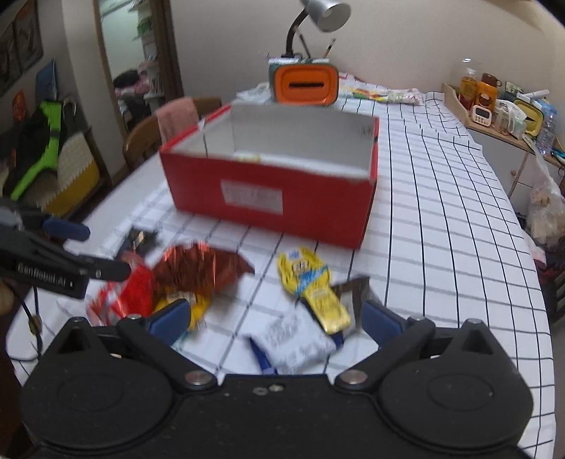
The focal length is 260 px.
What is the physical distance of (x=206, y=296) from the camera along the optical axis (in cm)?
26.5

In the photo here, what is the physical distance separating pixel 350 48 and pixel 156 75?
274.7 centimetres

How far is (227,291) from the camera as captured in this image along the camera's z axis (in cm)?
29.1

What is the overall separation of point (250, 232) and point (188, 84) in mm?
1239

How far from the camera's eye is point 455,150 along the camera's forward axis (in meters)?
0.536

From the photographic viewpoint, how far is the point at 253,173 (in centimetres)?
28.6

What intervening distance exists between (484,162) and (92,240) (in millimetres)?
878

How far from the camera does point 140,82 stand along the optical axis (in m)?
2.834

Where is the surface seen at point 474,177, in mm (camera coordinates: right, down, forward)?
(432, -138, 447)

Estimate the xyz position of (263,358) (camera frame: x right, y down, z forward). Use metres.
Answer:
(-0.013, 0.108, 0.223)

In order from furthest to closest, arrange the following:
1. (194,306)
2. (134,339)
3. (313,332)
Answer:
1. (194,306)
2. (313,332)
3. (134,339)

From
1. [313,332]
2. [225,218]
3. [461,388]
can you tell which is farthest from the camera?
[225,218]

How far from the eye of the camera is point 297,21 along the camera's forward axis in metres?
0.703

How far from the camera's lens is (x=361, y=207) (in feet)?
0.885

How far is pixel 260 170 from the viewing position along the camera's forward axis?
0.279 meters

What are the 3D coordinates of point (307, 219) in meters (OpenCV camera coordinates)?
(0.036, -0.025, 0.313)

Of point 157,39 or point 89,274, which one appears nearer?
point 89,274

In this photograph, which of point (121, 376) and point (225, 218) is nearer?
point (121, 376)

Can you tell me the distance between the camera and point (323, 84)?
649 millimetres

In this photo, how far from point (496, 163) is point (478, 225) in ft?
1.964

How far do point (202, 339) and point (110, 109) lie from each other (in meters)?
2.309

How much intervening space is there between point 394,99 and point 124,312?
935 millimetres

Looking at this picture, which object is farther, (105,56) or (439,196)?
(105,56)
